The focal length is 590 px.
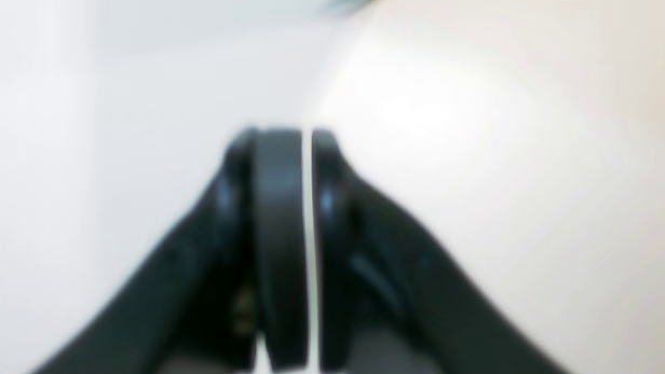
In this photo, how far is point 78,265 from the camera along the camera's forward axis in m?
0.31

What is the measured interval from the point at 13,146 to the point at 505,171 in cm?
35.4

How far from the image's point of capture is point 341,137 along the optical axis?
0.41 m

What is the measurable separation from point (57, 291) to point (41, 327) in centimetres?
1.9

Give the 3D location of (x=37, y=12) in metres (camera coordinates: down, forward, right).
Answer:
(-0.095, 0.318, -0.162)

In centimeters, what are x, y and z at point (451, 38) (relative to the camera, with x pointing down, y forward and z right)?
(-11.7, 47.8, 9.3)

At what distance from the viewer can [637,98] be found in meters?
0.59

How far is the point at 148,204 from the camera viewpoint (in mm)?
331

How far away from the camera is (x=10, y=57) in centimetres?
30.7

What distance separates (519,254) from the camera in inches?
18.57

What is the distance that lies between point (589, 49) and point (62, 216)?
0.48m

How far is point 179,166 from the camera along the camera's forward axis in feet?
1.13

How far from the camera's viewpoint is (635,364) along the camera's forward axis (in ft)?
1.72

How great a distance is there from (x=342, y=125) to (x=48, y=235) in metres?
0.20

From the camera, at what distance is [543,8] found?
1.789 feet

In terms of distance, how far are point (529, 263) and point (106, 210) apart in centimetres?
32.4

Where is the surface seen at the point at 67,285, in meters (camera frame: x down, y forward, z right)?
(0.052, 0.301, -0.139)

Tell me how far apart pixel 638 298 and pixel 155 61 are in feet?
1.50
